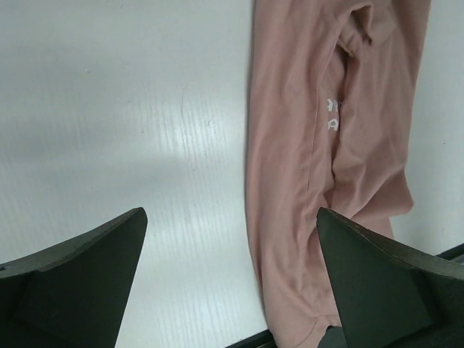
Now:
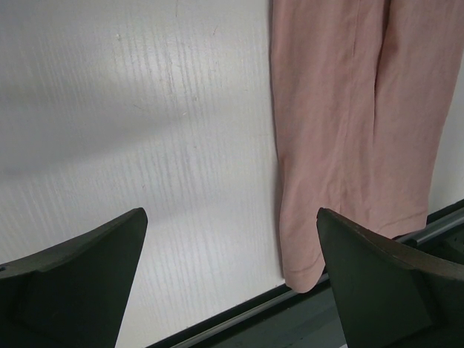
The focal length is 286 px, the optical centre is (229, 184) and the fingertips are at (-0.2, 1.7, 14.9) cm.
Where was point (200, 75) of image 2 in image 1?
[198, 153]
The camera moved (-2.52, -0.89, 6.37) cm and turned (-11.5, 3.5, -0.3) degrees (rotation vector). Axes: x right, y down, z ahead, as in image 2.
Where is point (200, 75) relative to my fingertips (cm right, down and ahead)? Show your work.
Match in image 1: (198, 153)
Lens distortion: small
Corrected for the turn = (198, 153) rotated by (11.5, -3.5, 0.3) degrees = (179, 92)
Shift in x = 179 - 200 = -21 px
Pixels from centre = 179 - 229 = -50 px
Depth = (focal length * move right - pixels from centre * move ahead) / shift = (286 * (-2.52) - (-50) * 6.37) / (-21) = (-720.72 - (-318.5)) / (-21) = -402.22 / (-21) = 19.2 cm
Right of the camera = (x - centre x) * depth / focal length = (200 - 229) * 19.2 / 286 = -1.9 cm
Down from the camera = (y - centre y) * depth / focal length = (75 - 184) * 19.2 / 286 = -7.3 cm
From the fingertips = (right, down, depth) - fingertips = (-1.9, -7.3, 19.2) - (-0.2, 1.7, 14.9) = (-1.7, -9.0, 4.3) cm
Between the fingers? no
